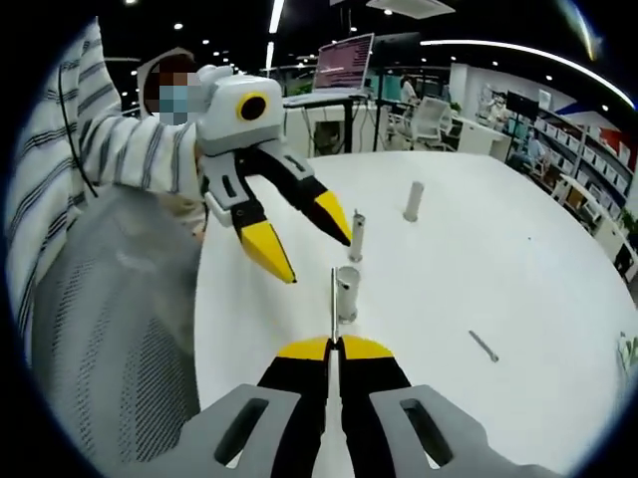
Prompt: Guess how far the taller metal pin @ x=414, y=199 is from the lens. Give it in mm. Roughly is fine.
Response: about 304 millimetres

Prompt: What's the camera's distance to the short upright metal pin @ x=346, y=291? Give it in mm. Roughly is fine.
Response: about 166 millimetres

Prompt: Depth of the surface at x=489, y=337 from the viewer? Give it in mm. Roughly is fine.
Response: about 170 millimetres

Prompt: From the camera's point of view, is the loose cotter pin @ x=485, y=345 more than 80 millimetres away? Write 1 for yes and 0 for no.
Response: 1

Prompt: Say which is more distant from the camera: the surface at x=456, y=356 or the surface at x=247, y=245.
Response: the surface at x=456, y=356

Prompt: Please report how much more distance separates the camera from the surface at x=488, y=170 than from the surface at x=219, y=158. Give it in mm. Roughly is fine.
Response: about 428 millimetres

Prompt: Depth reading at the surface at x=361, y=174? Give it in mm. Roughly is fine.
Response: about 464 millimetres

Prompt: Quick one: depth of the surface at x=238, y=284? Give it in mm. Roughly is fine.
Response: about 235 millimetres

